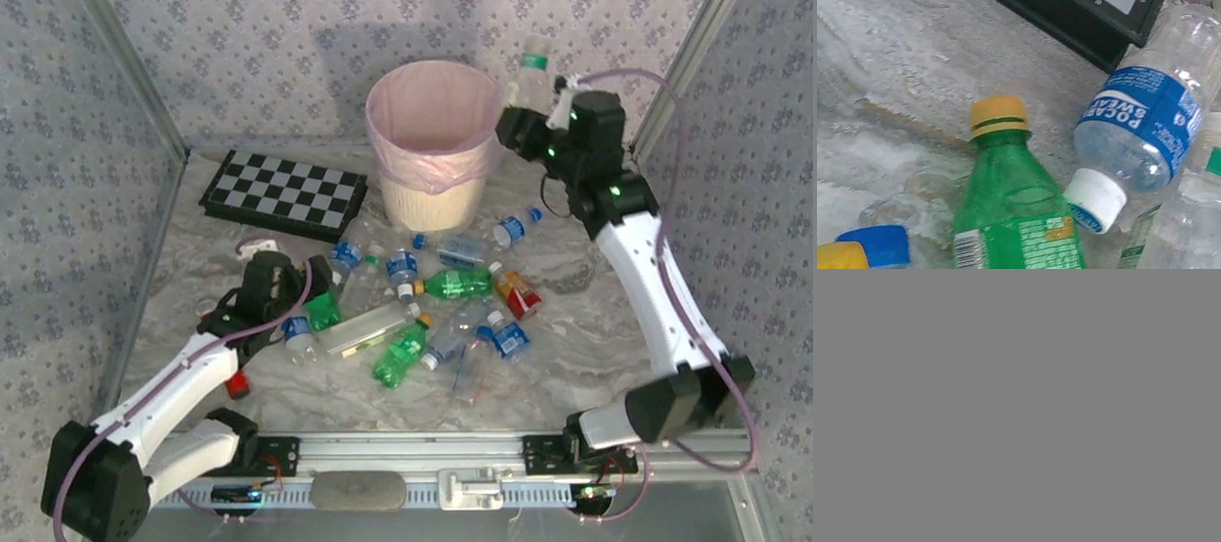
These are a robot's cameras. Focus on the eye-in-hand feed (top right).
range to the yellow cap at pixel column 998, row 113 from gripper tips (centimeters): 11.7
